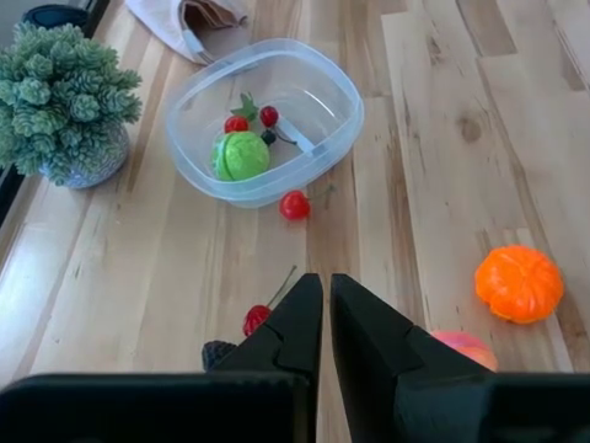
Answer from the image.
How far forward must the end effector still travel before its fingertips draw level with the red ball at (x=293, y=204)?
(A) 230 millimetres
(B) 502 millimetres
A
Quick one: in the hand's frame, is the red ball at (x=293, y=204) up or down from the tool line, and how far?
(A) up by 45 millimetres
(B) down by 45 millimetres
B
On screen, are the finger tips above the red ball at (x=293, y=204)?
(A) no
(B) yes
A
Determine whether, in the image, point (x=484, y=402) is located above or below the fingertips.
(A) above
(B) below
B
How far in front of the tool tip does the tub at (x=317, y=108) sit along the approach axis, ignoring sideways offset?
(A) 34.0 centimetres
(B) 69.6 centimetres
A
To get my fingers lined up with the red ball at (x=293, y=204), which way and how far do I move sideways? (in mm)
left by 13 millimetres
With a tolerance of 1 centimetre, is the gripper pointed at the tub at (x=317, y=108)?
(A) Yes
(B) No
B
